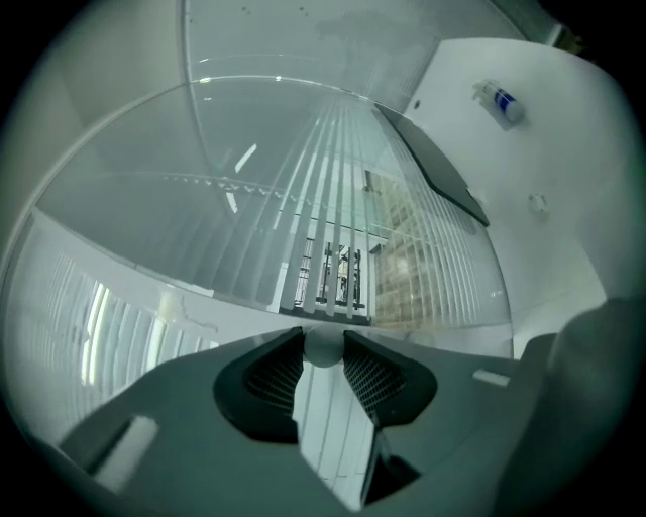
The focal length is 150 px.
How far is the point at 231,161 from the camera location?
20.8 centimetres

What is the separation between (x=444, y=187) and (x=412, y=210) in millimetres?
103

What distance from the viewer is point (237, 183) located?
0.627ft

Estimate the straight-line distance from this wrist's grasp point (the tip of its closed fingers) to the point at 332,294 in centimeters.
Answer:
4.5

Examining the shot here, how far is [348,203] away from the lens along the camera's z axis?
21.7cm

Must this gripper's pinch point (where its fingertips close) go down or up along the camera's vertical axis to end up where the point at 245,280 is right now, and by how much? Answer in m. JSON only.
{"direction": "up", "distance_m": 0.028}

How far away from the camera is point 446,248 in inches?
8.79

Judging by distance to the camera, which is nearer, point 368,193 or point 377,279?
point 377,279

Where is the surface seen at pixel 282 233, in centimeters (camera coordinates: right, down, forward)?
(-4.7, -2.5, 17.3)

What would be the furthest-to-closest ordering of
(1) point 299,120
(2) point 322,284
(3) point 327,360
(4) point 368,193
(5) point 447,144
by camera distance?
1. (5) point 447,144
2. (1) point 299,120
3. (4) point 368,193
4. (2) point 322,284
5. (3) point 327,360

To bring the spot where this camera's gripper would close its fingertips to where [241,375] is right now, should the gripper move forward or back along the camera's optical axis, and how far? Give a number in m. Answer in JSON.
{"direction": "back", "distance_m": 0.071}

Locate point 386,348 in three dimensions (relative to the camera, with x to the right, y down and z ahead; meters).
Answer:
(0.030, 0.044, 0.062)

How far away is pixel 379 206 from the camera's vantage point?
9.07 inches

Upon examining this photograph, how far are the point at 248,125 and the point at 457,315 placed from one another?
544 mm

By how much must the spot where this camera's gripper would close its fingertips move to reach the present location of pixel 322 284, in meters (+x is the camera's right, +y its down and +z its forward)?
(-0.008, -0.023, 0.048)

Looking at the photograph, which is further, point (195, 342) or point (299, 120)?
point (299, 120)

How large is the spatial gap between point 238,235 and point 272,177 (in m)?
0.110

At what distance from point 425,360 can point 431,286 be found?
17.5 centimetres

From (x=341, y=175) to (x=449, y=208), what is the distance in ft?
0.744

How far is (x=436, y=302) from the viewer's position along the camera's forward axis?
0.173 meters

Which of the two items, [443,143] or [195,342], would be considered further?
[443,143]

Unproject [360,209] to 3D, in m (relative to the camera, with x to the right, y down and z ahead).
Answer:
(0.056, -0.068, 0.217)

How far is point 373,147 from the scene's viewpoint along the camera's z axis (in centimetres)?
33.1

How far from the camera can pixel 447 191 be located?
0.787 ft

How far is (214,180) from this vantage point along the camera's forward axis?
185 mm

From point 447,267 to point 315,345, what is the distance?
240 mm

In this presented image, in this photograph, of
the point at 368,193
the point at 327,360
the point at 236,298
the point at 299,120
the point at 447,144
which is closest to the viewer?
the point at 327,360
